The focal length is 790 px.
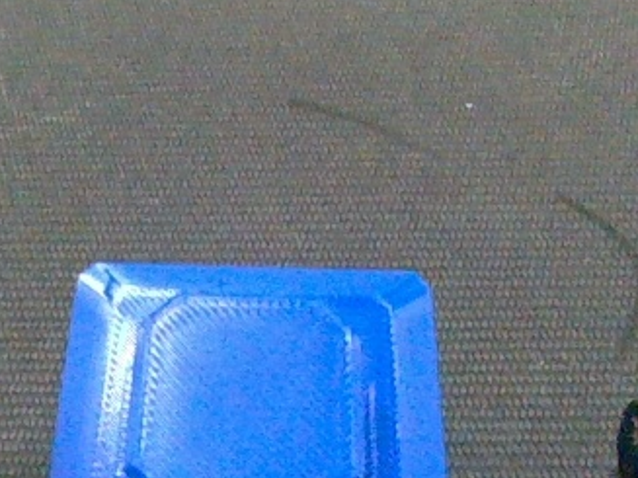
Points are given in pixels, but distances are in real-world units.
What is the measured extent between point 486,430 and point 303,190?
6.8 cm

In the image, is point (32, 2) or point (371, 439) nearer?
point (371, 439)

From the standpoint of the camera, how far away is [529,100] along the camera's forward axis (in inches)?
8.30

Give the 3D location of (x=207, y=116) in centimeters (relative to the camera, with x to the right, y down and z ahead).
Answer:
(-2.8, -3.1, 19.9)

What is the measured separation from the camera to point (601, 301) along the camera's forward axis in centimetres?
18.1

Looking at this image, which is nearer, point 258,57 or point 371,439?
point 371,439

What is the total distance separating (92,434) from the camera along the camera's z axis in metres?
0.09

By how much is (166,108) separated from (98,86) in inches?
0.78

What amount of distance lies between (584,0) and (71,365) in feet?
0.64

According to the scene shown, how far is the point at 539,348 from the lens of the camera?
0.568 feet

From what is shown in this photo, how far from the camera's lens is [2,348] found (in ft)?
0.53

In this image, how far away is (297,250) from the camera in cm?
18.1

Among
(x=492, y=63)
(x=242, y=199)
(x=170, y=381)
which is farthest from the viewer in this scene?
(x=492, y=63)

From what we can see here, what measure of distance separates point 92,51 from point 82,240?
6.1cm

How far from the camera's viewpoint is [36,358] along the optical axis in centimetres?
16.2

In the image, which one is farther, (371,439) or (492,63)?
(492,63)

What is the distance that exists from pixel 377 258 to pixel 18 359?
8.2 centimetres

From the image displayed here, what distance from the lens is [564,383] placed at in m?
0.17

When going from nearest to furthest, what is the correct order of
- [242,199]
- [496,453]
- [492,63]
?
[496,453] → [242,199] → [492,63]

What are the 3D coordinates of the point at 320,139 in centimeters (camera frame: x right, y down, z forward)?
(0.0, -2.5, 19.8)

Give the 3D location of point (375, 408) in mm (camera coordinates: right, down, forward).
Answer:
(6, 18, 86)

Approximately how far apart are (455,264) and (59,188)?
94 mm

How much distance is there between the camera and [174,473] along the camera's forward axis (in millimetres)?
74
